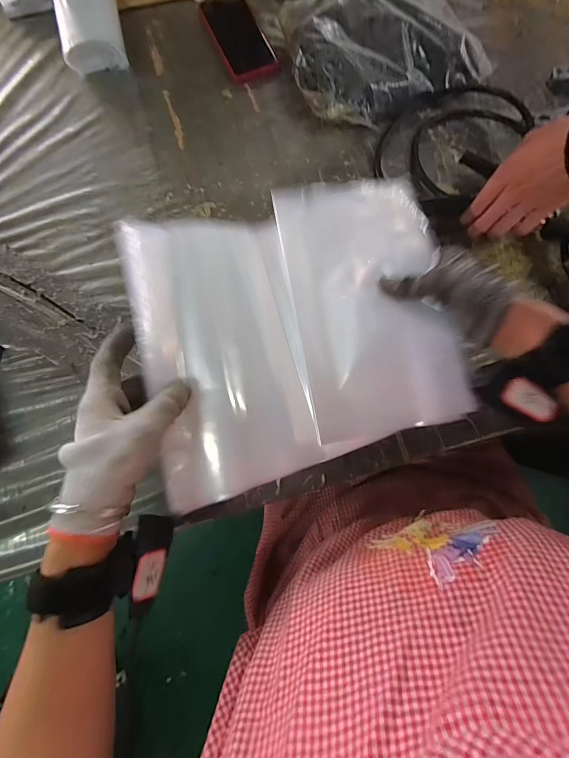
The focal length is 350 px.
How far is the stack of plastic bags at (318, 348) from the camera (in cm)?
34.6
